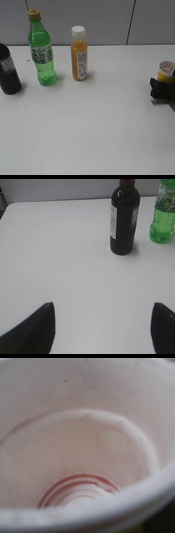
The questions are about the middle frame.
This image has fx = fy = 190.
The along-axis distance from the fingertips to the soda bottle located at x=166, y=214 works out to 354 millimeters.
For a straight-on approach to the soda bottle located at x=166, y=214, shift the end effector 149 millimeters to the right and 30 millimeters up.
